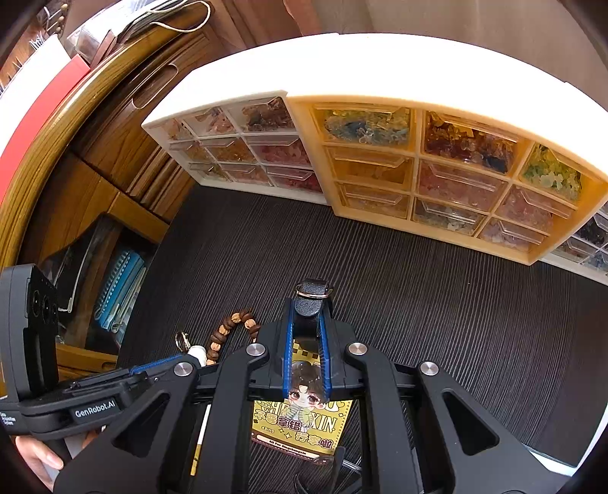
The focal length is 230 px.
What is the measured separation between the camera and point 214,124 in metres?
0.157

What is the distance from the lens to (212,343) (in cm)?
17.8

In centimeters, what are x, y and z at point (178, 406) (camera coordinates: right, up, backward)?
(-3.6, -4.6, -4.7)

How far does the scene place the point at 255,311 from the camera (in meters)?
0.184

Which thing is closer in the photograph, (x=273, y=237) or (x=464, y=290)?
(x=464, y=290)

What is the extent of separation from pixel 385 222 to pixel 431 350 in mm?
103

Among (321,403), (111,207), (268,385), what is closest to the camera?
(268,385)

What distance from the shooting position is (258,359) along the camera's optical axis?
7.3 centimetres

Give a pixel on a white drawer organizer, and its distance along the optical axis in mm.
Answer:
(236,144), 176 mm

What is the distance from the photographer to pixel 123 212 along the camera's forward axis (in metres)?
0.318

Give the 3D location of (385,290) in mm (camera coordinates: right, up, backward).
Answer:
(58, -33, -160)

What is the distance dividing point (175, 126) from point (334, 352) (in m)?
0.210

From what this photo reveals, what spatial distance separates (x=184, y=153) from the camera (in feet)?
0.698

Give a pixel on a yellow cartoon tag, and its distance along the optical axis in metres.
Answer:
(300, 422), 0.133 metres

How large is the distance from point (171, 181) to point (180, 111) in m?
0.303

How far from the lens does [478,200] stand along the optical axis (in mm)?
111

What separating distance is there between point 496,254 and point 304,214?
169 millimetres

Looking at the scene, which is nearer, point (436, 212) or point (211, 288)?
point (436, 212)

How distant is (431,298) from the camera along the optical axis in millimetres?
147
